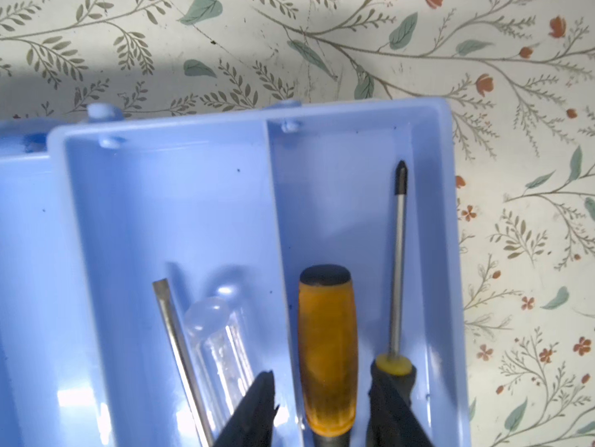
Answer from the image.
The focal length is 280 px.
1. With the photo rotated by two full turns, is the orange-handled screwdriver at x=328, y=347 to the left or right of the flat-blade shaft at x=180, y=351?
right
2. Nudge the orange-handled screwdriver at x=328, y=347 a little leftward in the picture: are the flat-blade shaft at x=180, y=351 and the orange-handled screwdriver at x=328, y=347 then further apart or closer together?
closer together
